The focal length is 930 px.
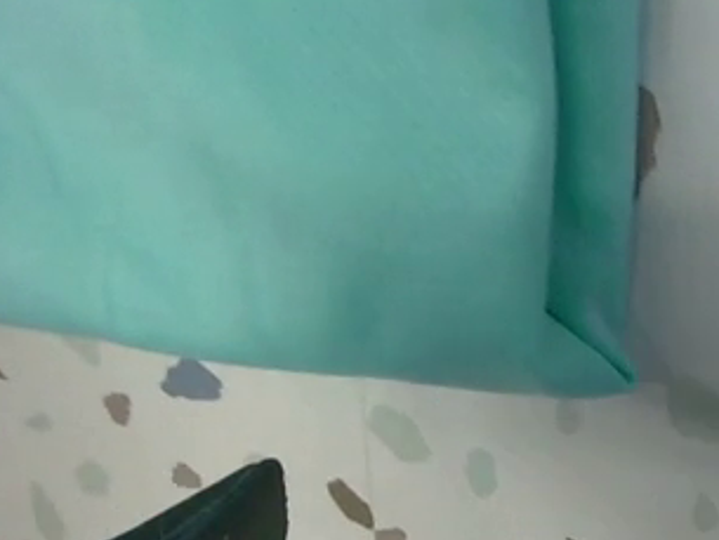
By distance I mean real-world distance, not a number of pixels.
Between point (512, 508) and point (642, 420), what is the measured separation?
0.125 feet

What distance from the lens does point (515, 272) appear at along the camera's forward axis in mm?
147

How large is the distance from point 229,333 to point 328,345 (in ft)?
0.08

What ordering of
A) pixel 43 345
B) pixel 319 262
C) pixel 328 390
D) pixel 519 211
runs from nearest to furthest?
pixel 519 211 → pixel 319 262 → pixel 328 390 → pixel 43 345

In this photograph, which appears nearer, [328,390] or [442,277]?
[442,277]

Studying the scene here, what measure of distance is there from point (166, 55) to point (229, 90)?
0.01 metres

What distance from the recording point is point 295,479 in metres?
0.22

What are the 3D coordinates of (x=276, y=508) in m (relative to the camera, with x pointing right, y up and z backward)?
(-0.013, -0.037, -0.147)

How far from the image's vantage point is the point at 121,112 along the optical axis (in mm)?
183

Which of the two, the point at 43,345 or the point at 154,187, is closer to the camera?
the point at 154,187

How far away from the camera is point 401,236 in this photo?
154 millimetres

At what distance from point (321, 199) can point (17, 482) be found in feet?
0.57

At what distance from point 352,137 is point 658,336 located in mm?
60

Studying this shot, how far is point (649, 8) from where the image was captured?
137 mm

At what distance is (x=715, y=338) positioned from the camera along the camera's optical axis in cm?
14.7

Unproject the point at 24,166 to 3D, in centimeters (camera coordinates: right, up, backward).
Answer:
(-6.6, 2.0, -20.5)

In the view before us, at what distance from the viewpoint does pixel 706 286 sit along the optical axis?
14.5 centimetres

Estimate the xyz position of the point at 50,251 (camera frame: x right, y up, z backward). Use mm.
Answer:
(-63, 3, -208)

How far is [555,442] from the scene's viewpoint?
0.17m

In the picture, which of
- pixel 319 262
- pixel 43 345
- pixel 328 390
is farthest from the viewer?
pixel 43 345

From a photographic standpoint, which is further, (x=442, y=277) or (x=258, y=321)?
(x=258, y=321)

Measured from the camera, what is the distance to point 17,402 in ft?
0.89
